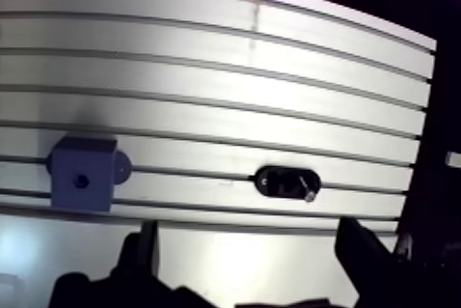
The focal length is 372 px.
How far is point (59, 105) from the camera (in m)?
0.467
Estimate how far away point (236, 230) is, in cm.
54.6
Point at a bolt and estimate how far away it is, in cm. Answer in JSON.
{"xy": [310, 196], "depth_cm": 51.5}
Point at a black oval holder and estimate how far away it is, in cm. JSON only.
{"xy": [264, 180], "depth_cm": 51.9}
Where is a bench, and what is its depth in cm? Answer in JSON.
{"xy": [192, 115], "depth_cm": 49.1}
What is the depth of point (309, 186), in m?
0.511
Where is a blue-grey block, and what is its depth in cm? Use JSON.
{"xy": [81, 174], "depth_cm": 43.0}
